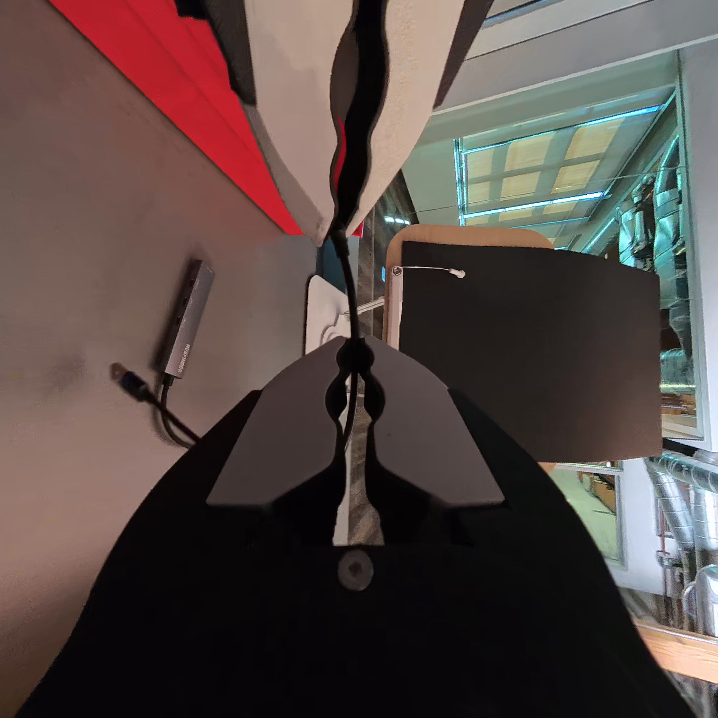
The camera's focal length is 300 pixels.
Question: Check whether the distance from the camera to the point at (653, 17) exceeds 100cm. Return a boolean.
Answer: True

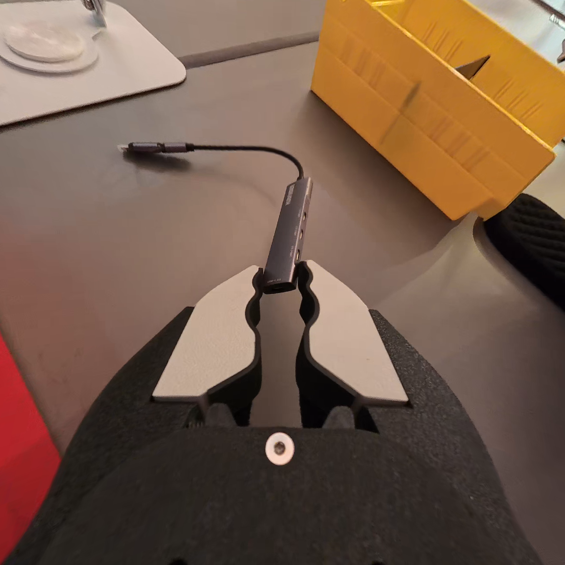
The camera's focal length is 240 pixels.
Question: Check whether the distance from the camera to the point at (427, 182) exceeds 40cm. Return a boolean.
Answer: False

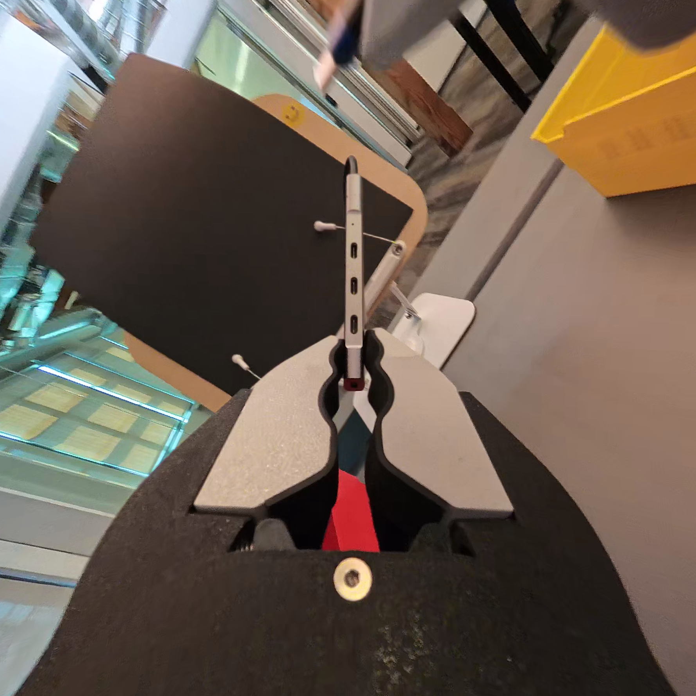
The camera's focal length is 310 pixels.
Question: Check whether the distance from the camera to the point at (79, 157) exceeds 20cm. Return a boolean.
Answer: True

